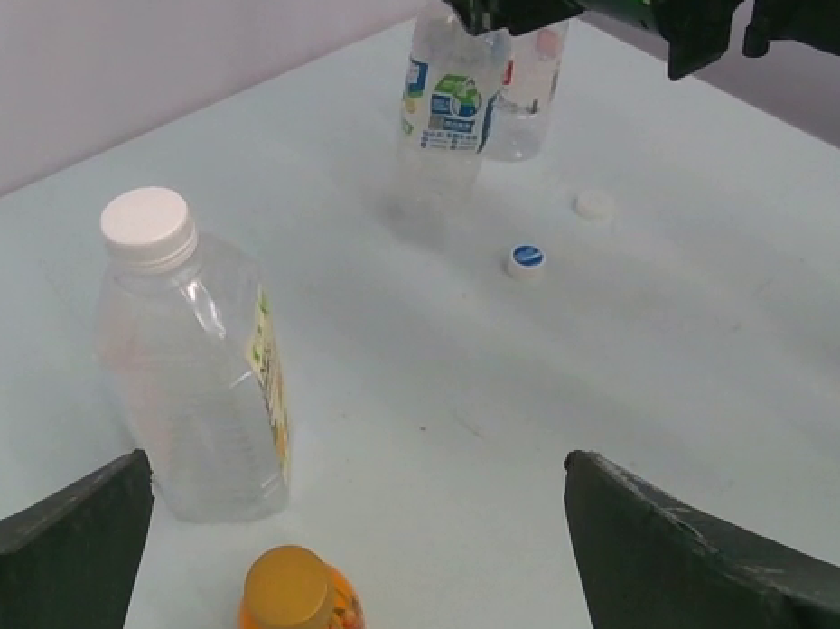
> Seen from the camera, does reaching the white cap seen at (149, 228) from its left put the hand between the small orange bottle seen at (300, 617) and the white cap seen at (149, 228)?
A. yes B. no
B
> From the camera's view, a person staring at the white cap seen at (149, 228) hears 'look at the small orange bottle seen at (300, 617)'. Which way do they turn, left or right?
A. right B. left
A
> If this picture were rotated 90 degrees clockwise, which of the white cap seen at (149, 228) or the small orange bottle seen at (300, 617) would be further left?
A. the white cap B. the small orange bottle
B
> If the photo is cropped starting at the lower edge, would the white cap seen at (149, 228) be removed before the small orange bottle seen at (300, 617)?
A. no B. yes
A
